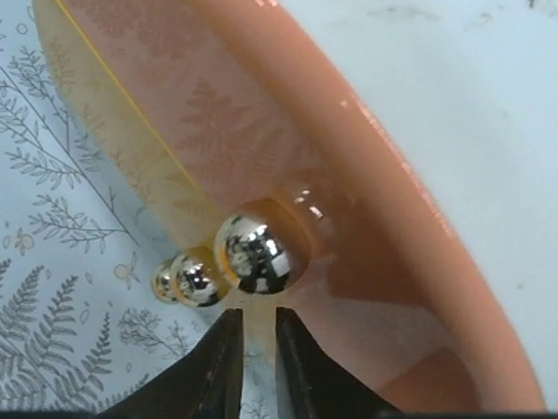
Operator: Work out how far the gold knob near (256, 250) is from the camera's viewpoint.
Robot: It's 119 mm away.
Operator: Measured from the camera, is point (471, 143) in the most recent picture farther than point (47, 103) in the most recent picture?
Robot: Nope.
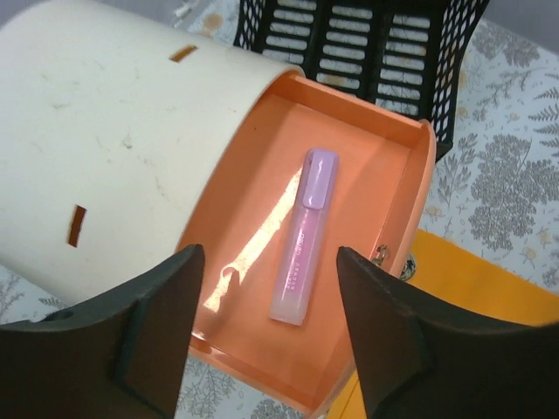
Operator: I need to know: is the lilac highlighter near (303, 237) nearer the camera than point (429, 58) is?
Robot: Yep.
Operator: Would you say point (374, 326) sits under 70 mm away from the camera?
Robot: Nope.
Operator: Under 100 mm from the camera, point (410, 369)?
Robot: Yep.
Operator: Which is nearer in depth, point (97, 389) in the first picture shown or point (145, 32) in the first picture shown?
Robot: Closer: point (145, 32) in the first picture shown
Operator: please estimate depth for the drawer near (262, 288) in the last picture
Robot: 223 mm or so.
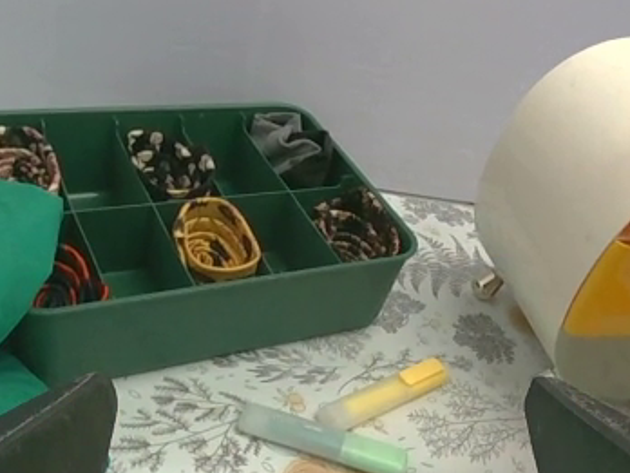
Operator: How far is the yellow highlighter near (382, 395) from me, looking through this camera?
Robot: 518 mm.
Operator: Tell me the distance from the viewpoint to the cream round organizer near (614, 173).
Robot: 468 mm.
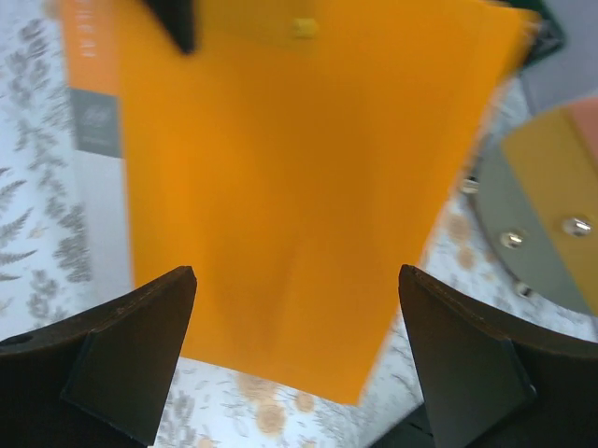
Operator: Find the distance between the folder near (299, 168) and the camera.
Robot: I'd estimate 201 mm.
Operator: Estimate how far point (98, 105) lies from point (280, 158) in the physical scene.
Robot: My estimate is 127 mm.
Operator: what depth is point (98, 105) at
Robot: About 232 mm.
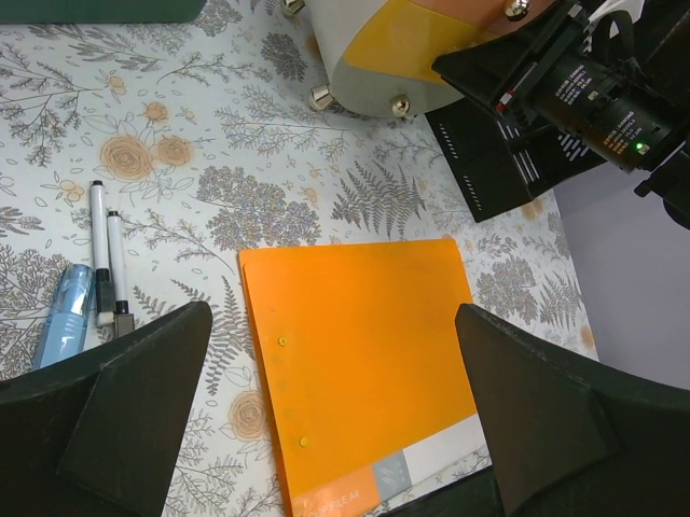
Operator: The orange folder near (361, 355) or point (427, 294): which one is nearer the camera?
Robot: The orange folder near (361, 355), I think.
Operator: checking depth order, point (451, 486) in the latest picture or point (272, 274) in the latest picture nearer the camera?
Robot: Point (272, 274) in the latest picture sits closer.
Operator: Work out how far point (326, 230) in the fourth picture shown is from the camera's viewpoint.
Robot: About 219 mm.
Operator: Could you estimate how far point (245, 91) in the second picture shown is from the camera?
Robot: It's roughly 183 mm from the lens.
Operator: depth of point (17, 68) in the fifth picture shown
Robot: Estimated at 319 mm.
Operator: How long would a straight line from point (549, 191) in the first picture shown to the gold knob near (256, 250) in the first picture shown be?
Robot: Best guess: 58 mm.
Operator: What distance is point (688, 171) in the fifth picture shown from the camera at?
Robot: About 302 mm from the camera.
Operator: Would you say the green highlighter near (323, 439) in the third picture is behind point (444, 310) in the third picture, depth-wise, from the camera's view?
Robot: Nope.
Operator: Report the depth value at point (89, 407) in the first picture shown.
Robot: Its depth is about 301 mm.
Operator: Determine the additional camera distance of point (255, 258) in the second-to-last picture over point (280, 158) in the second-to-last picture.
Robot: That's about 51 mm.
